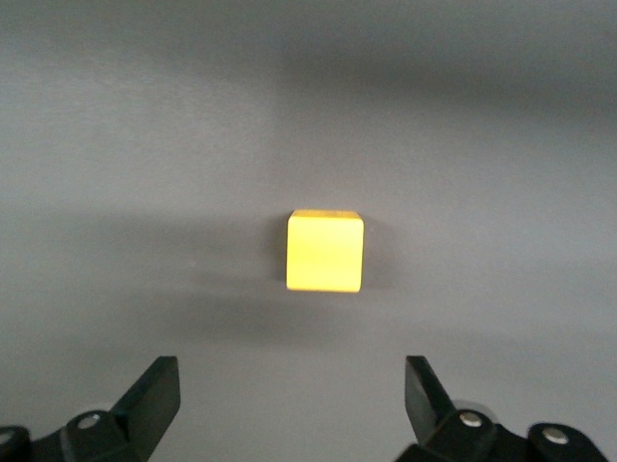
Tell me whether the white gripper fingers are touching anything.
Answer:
The gripper fingers are black, not white, and they aren't touching anything in view.
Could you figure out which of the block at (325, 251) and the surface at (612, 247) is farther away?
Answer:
the surface at (612, 247)
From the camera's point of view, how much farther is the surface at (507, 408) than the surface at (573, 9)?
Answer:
approximately 4.8 centimetres
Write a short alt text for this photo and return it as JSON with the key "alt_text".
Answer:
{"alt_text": "A yellow block on a plain grey surface, with two black gripper fingers at the bottom of the view."}
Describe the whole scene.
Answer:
A single yellow block with rounded edges sits near the middle of a plain grey surface, with soft shadows around it. Two black gripper fingers with metal screws reach in from the bottom left and bottom right, with open space between them.
